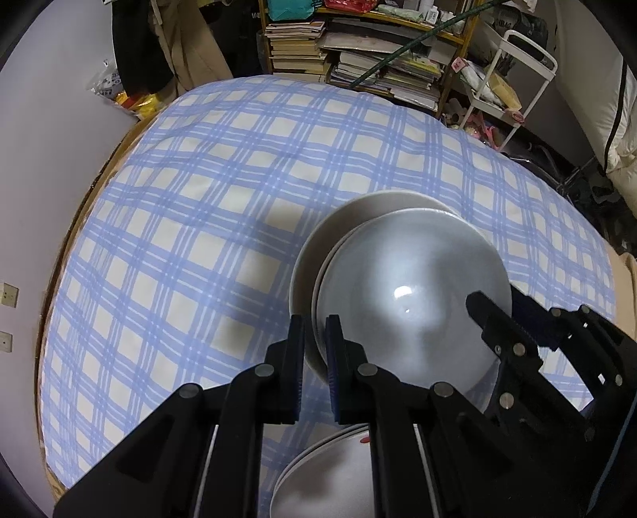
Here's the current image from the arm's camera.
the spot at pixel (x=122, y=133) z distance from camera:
73.3 centimetres
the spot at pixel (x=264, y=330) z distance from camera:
18.3 centimetres
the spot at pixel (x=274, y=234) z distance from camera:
20.8 centimetres
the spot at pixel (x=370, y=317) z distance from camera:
14.4 centimetres
